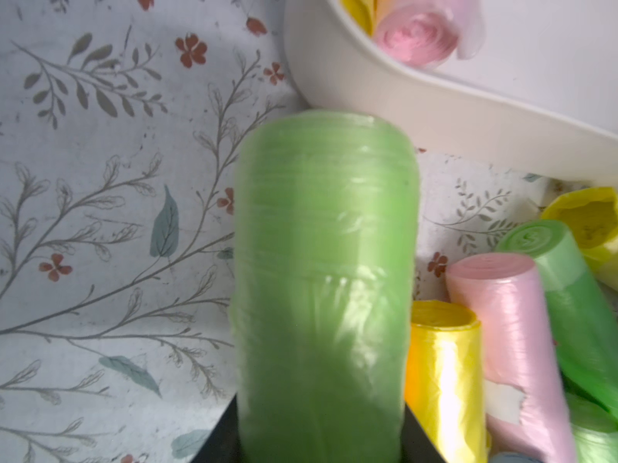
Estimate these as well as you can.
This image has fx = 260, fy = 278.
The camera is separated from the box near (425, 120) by 12.6 cm.
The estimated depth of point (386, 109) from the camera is 12.0 cm.
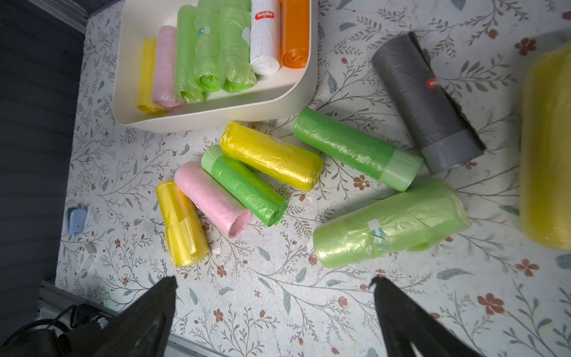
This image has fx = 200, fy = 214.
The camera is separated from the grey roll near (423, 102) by 20.9 cm.
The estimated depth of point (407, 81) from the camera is 21.7 cm.
